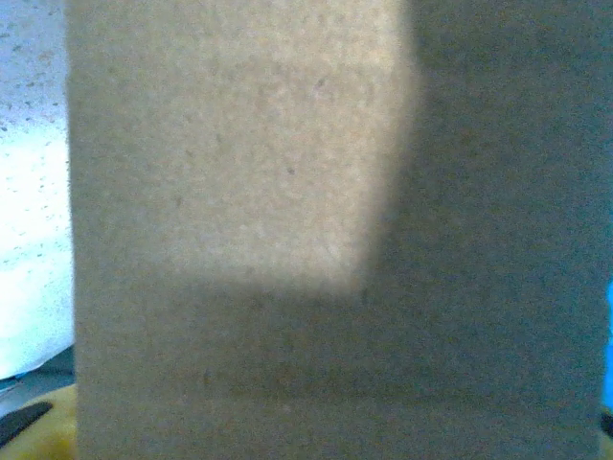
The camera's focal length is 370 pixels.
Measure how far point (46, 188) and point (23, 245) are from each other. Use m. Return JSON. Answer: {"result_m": 0.061}
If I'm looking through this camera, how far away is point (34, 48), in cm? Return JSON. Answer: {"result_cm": 10.7}
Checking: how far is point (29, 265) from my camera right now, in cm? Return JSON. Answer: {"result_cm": 24.2}
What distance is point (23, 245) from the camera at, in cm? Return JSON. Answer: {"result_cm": 21.1}
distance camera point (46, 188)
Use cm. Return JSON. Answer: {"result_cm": 17.5}
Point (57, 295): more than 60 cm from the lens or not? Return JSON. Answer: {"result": false}
